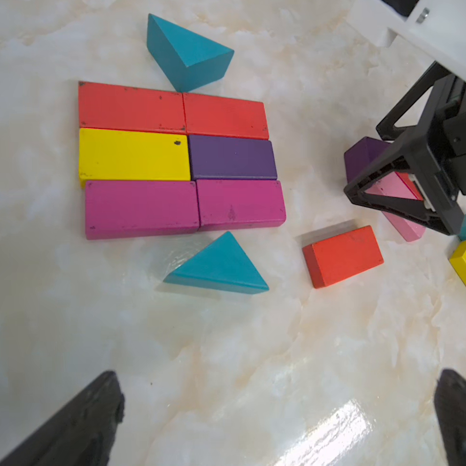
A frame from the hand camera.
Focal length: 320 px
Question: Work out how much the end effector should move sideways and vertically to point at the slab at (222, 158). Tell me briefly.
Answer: The move is 3.9 centimeters to the left and 1.8 centimeters up.

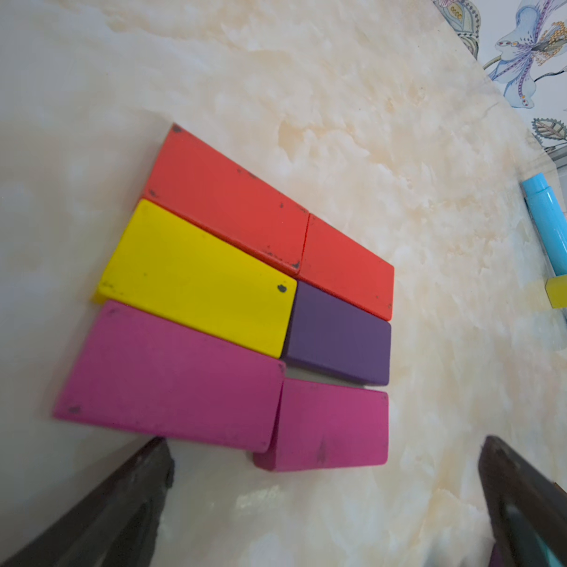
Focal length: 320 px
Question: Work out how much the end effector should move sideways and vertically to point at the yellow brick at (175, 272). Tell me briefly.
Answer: The move is 4.6 centimeters to the left and 4.5 centimeters up.

